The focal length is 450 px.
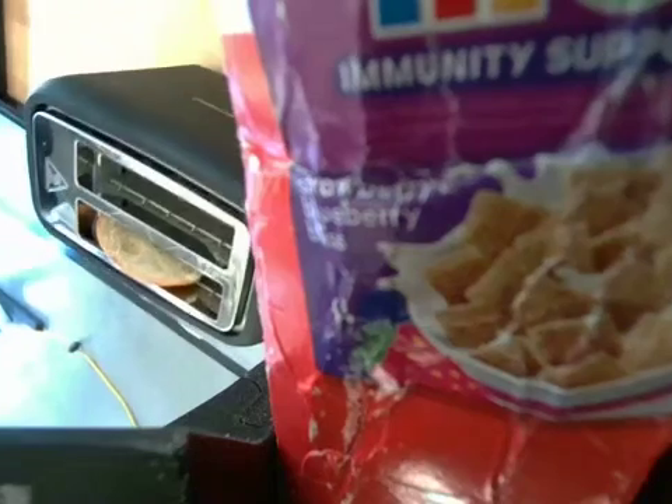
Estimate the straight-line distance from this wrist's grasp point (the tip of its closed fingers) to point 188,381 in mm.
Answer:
2261

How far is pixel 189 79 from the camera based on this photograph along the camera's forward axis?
402mm

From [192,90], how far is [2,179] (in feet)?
7.735

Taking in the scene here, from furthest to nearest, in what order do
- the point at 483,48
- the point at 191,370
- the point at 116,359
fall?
the point at 116,359 → the point at 191,370 → the point at 483,48

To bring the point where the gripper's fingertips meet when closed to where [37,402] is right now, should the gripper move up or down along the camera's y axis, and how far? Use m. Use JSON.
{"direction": "down", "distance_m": 0.938}

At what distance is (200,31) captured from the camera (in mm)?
453

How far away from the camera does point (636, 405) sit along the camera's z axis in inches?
2.27

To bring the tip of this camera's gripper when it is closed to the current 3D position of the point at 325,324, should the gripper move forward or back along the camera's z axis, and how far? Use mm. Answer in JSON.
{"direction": "back", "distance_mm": 45}

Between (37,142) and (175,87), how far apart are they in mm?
108

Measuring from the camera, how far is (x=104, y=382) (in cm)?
251.1

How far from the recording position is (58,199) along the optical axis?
1.170 ft

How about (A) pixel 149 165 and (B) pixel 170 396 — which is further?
(B) pixel 170 396

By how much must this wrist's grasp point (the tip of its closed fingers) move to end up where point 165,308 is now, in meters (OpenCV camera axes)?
(-0.145, 0.023, 0.241)

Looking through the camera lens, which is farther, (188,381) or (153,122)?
(188,381)

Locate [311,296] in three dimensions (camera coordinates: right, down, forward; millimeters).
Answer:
(-3, 6, 63)

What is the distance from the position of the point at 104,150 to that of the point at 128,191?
30 mm

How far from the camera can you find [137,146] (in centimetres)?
30.6

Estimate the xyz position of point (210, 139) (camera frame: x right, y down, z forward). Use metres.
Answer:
(-0.085, -0.077, 0.315)

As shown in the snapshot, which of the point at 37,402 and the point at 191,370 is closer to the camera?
the point at 191,370

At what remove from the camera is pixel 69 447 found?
0.119 feet

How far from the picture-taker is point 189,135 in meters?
0.314

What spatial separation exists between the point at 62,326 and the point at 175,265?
256.9cm

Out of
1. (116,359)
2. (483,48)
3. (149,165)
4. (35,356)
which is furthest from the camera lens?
(35,356)

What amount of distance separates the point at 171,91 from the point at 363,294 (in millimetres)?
359

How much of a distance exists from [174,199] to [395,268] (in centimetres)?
27.4

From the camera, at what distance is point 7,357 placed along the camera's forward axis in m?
2.879

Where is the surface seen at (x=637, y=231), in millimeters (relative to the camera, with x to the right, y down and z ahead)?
(35, -2, 51)
